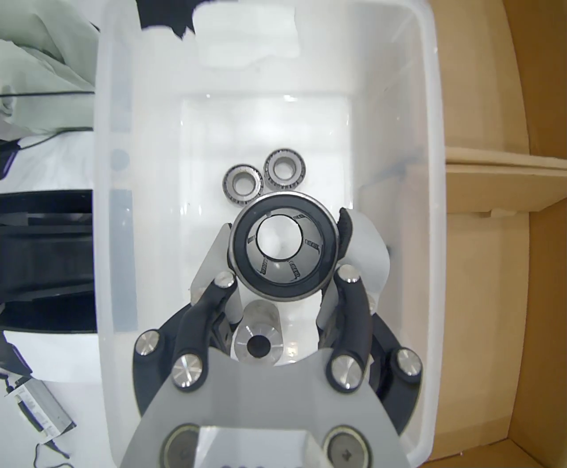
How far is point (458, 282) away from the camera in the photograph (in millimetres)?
209

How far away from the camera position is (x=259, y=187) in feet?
0.637

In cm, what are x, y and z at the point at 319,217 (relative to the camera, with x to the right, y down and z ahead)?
(2.0, -0.3, 9.8)

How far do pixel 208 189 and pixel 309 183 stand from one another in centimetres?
9.8

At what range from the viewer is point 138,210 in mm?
203

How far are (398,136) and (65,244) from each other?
25.93 inches

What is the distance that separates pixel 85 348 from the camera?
418 mm

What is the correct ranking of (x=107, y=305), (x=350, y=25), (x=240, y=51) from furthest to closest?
(x=240, y=51) → (x=350, y=25) → (x=107, y=305)

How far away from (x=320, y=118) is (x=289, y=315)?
0.198 meters

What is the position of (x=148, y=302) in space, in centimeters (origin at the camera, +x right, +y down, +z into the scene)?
(-12.4, 7.7, 20.2)

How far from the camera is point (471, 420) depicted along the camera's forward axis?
20.9 centimetres

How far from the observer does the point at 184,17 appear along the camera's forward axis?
0.126 metres

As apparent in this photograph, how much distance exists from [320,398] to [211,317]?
4.3 cm

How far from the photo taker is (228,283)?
8.6 centimetres

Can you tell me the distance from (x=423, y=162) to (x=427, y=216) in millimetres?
31

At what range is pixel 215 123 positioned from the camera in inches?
8.12

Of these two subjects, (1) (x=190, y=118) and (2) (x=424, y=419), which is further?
(1) (x=190, y=118)

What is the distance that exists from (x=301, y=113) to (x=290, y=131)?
0.022 metres

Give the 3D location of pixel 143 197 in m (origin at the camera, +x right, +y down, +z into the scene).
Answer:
(-0.129, -0.024, 0.203)

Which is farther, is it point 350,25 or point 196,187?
point 196,187

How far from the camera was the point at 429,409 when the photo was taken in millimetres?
117

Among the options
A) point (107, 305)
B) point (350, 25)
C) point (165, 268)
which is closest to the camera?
point (107, 305)

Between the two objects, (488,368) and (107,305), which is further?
(488,368)
